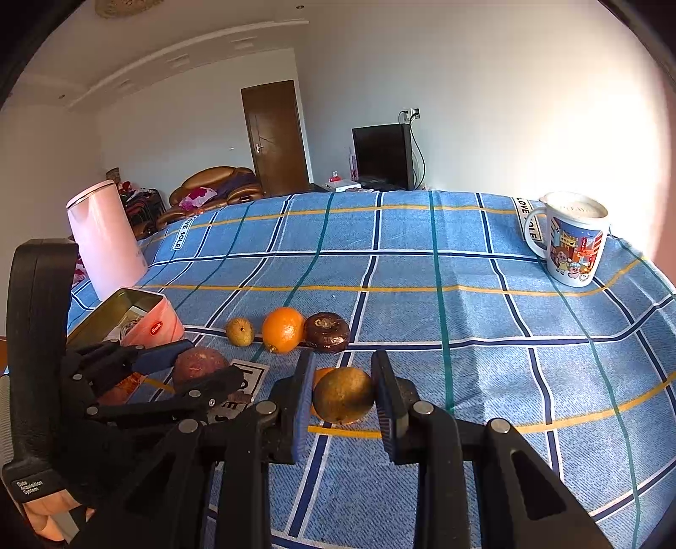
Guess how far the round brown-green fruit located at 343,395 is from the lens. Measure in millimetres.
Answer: 98 millimetres.
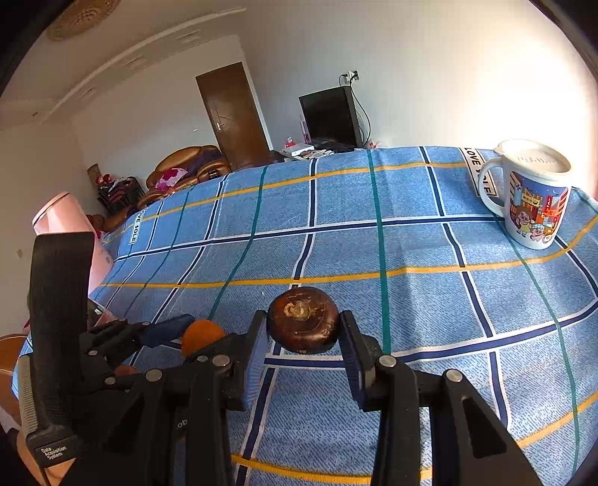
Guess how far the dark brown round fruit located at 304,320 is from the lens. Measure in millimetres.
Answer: 109 millimetres.
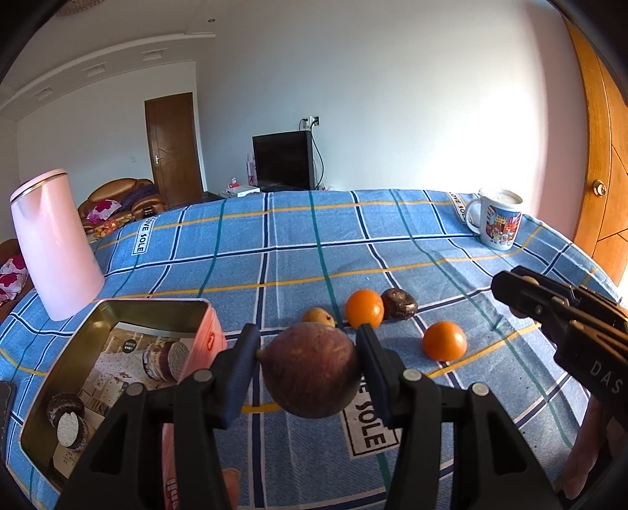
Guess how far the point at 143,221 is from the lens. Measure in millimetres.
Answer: 378 millimetres.
